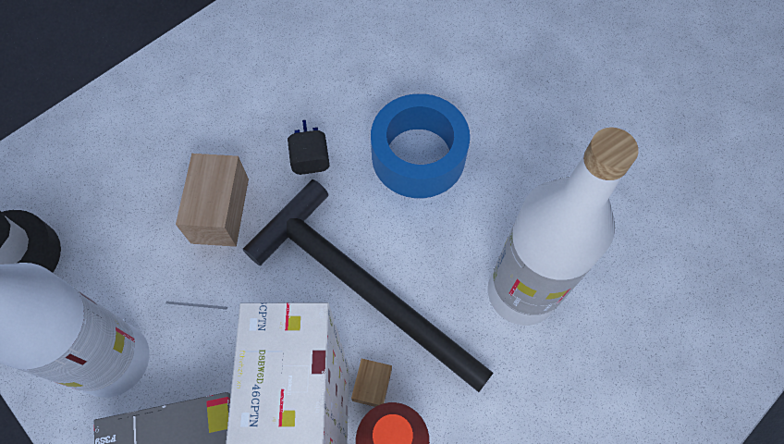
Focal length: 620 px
Question: what is distance of the block near 213,200 to the camera
(in centimeters) Leave out the unit.
Answer: 65.4

Question: what is distance of the charger near 308,151 to the camera
(in centimeters) Leave out the unit.
Answer: 70.0

Question: what is distance of the spot at pixel 18,429 to the camera
(in centimeters) Leave out the unit.
Answer: 138.4

Question: what is distance of the spot at pixel 532,164 to the camera
(in centimeters) Leave out the unit.
Answer: 73.3

Question: what is distance of the hammer near 361,281 to the camera
(in centimeters) Leave out the unit.
Answer: 64.7

Question: what is distance of the bottle near 560,232 to the camera
(in centimeters) Leave out the unit.
Answer: 46.6

Question: Please tell me whether the spot at pixel 423,46 or the spot at pixel 304,376 is farther from the camera.
Answer: spot at pixel 423,46

Question: Depth reading at the spot at pixel 214,182 (centimeters)? Leave out the unit.
Answer: 66.2

